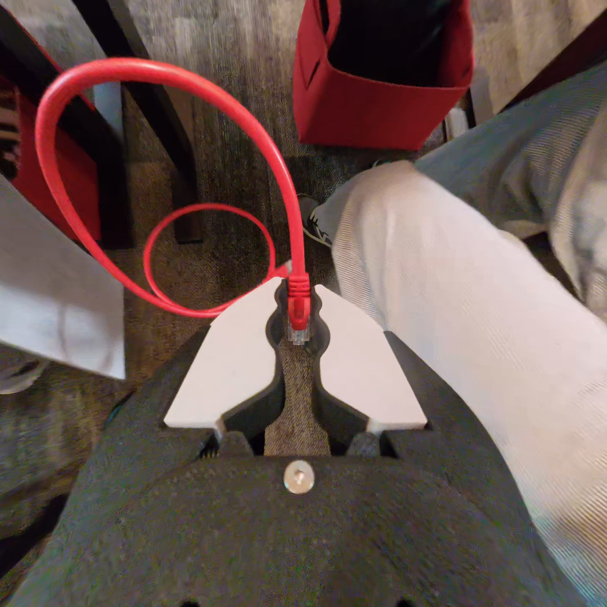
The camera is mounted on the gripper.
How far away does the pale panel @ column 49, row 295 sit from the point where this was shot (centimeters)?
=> approx. 42.9 centimeters
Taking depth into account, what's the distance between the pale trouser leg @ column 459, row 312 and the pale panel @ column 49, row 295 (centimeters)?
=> approx. 60.6 centimeters
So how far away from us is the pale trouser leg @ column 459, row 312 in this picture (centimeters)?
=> approx. 23.8 centimeters
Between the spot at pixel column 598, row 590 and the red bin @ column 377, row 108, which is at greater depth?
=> the red bin @ column 377, row 108
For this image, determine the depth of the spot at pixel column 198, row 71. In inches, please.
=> approx. 33.2 inches
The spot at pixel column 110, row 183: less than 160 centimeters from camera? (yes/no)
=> yes
